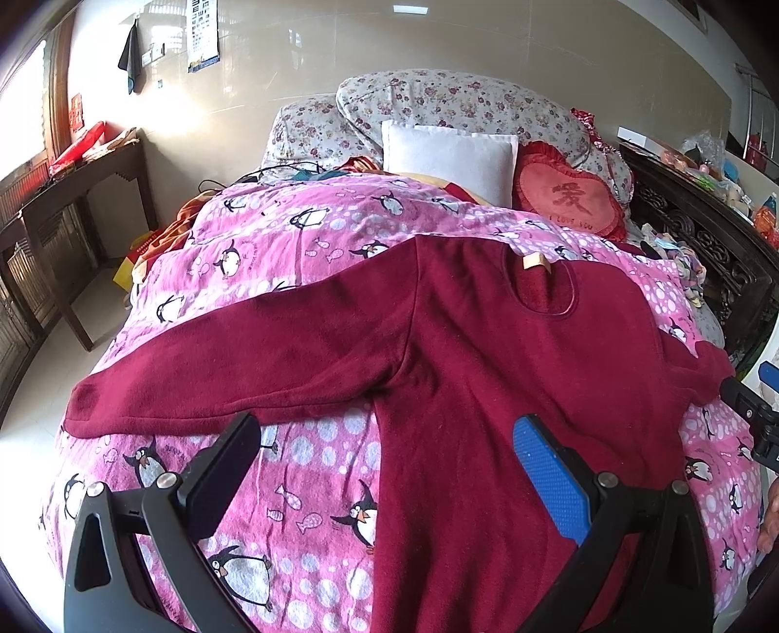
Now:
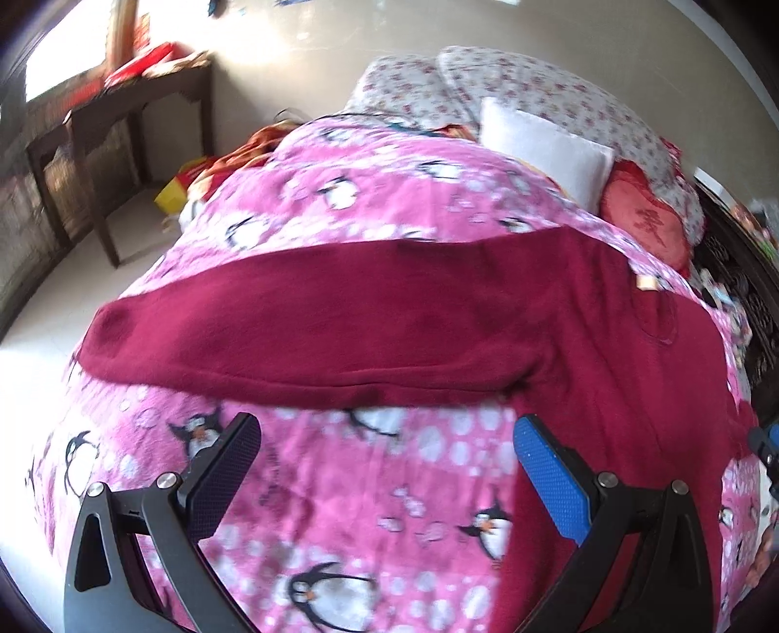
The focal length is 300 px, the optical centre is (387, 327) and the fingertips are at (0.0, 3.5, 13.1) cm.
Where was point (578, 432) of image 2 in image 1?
[447, 424]
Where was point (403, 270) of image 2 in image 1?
[266, 319]
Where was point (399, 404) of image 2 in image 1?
[270, 422]
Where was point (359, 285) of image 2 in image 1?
[236, 337]
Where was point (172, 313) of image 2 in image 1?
[122, 381]
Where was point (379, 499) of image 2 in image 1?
[264, 497]
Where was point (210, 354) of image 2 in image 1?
[145, 405]
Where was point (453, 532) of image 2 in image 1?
[328, 521]
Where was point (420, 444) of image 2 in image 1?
[293, 452]
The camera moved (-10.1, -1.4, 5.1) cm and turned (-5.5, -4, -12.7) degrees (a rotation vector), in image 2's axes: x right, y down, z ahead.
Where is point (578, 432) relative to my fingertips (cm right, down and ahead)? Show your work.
Match in image 1: (447, 424)
Lens distortion: too large to triangulate
Depth ≈ 19.4 cm
Right of the camera ≈ 15.3 cm
Down from the camera ≈ 8.5 cm
Offset = (right, down, depth) - fingertips = (15.3, 8.5, 19.4) - (0.0, 3.5, 13.1) = (15.3, 5.0, 6.3) cm
Would closing now pinch that exact spot? no
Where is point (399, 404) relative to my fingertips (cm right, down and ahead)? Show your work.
Match in image 1: (270, 422)
Lens distortion: too large to triangulate
Depth ≈ 19.0 cm
Right of the camera = (x - centre x) · depth / focal length = (399 - 387) · 19.0 / 300 = 0.8 cm
Down from the camera = (y - centre y) · depth / focal length = (404 - 327) · 19.0 / 300 = 4.9 cm
Offset = (right, down, depth) - fingertips = (0.8, 4.9, 19.0) - (0.0, 3.5, 13.1) = (0.8, 1.4, 5.9) cm
Would closing now pinch that exact spot? no
